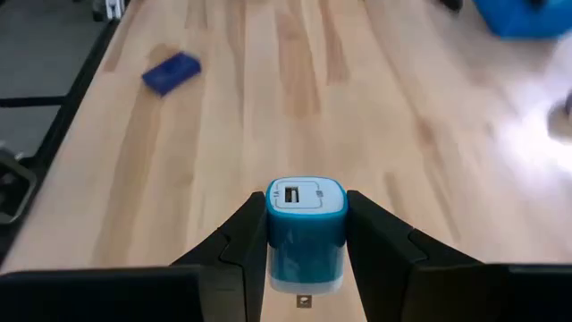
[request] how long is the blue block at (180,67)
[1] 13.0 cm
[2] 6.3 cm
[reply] [2] 6.3 cm
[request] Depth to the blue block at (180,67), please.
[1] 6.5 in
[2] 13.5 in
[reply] [2] 13.5 in
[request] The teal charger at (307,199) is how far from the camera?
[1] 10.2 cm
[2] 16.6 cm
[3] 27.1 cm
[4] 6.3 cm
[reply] [1] 10.2 cm
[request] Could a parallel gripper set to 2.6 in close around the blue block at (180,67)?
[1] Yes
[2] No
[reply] [1] Yes
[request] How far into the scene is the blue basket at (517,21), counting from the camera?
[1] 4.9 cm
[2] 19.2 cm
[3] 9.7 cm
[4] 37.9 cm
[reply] [4] 37.9 cm
